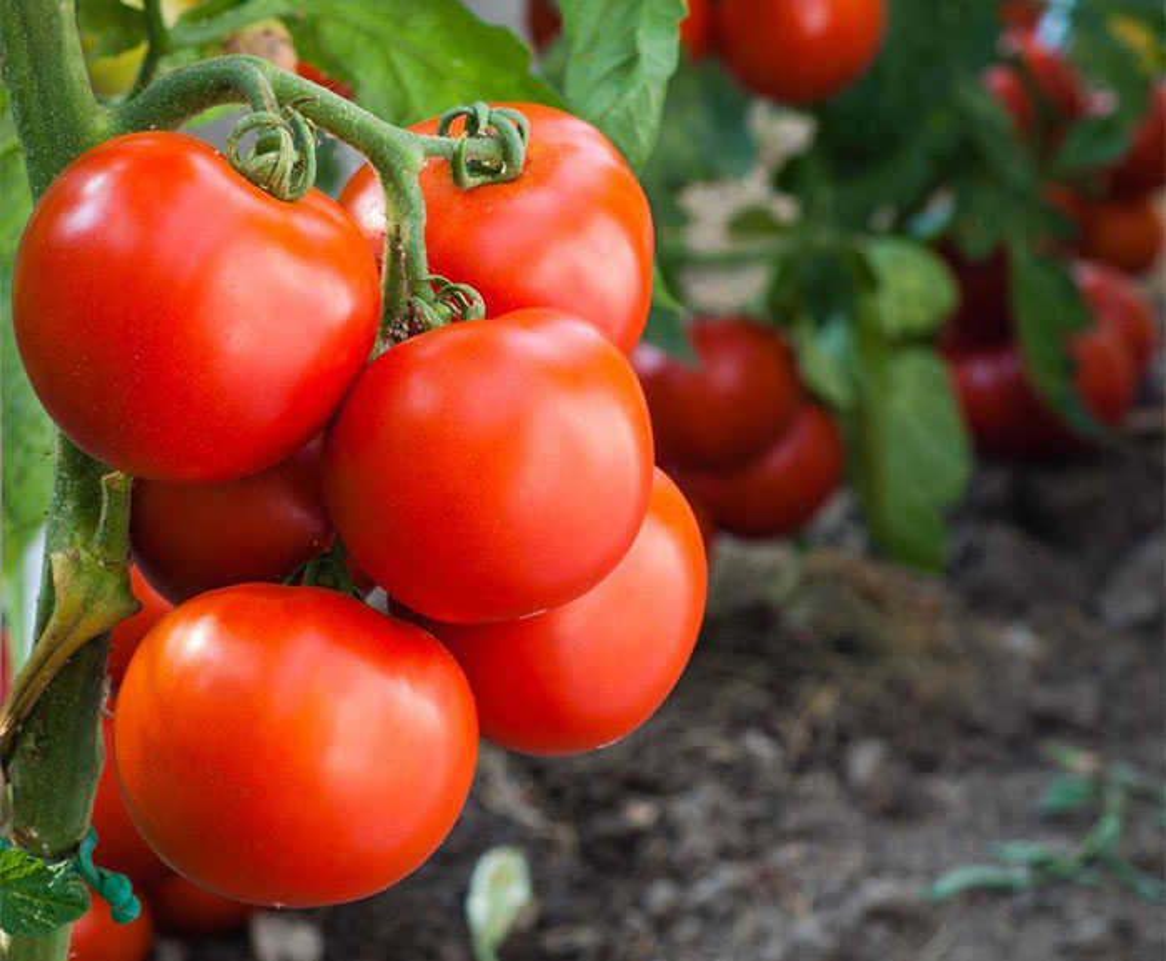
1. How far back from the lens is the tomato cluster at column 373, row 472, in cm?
From the lens, the tomato cluster at column 373, row 472 is about 47.8 centimetres away.
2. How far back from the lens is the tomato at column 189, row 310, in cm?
From the lens, the tomato at column 189, row 310 is about 46.0 centimetres away.
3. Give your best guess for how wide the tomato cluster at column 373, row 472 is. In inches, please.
The real-world width of the tomato cluster at column 373, row 472 is close to 6.0 inches.
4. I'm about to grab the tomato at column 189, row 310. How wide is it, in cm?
The span of the tomato at column 189, row 310 from edge to edge is 6.7 centimetres.
